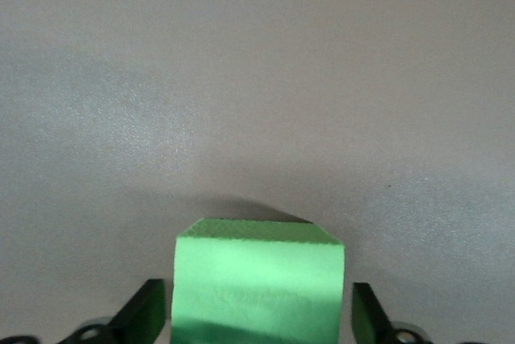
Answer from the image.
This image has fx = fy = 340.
camera range to the green block at column 257, row 309	11.6 cm
